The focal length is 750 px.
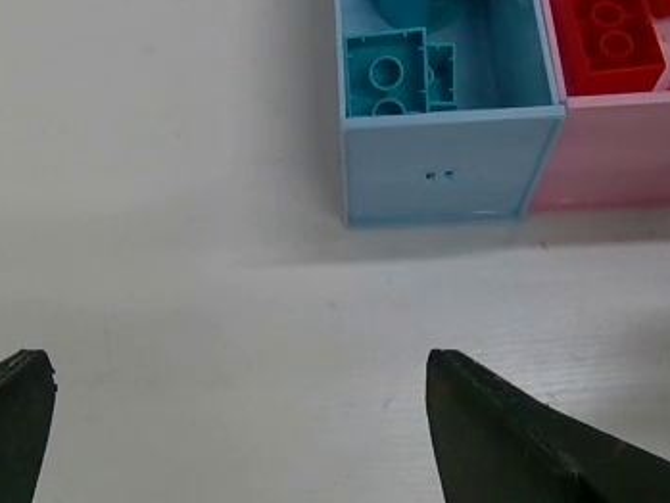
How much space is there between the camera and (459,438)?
0.124 meters

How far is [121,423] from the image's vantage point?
287mm

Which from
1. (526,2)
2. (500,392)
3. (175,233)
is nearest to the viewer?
(500,392)

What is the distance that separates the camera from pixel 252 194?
0.331 m

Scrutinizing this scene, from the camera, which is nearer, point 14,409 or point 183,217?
point 14,409

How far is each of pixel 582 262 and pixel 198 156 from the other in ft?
0.560

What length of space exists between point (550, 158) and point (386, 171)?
59 millimetres

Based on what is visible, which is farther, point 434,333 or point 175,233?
point 175,233

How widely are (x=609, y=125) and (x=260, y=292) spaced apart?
0.145 m

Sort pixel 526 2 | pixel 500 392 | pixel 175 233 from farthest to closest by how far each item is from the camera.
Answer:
pixel 175 233, pixel 526 2, pixel 500 392

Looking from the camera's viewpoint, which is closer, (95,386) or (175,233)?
(95,386)

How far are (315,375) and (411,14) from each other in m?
0.172

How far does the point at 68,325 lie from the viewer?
12.04 inches

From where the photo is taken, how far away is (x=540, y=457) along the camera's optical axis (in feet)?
0.296

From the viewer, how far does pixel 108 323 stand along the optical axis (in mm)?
306

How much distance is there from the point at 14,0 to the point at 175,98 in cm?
11.6

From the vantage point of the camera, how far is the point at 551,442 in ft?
0.312

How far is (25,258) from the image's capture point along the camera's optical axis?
320 mm

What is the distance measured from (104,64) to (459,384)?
0.981 ft

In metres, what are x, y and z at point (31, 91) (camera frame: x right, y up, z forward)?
(-0.149, 0.079, 0.360)

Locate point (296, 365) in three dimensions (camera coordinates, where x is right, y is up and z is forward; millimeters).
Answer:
(-16, -45, 297)

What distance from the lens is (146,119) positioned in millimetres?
350

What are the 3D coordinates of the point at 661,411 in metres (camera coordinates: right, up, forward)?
(0.120, -0.059, 0.286)
